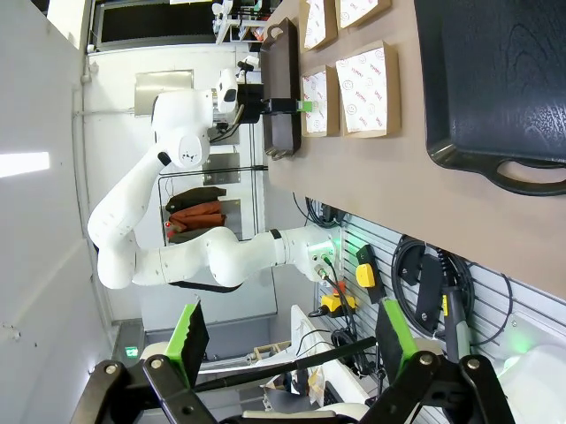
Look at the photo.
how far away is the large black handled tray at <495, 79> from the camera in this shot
That's 26.2 cm.

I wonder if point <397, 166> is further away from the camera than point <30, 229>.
no

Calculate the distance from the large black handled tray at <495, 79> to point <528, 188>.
I get 12.5 cm.

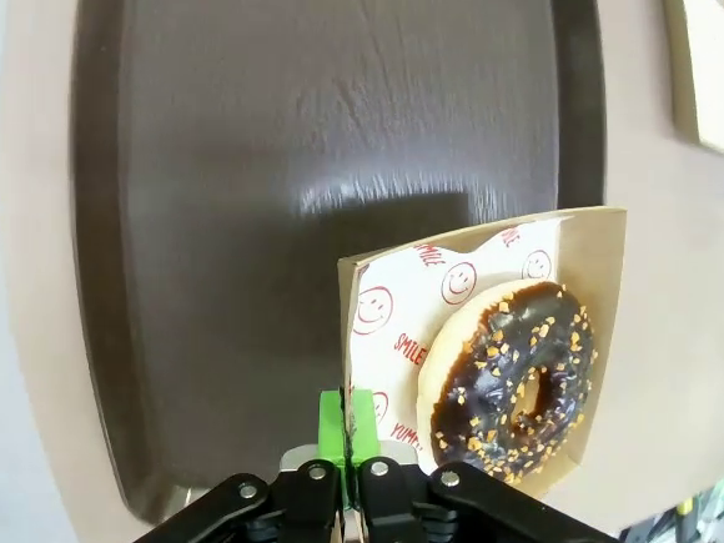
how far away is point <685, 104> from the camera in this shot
That's 25.3 cm.

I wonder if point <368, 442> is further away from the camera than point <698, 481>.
no

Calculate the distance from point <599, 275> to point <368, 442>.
I get 12.2 cm.

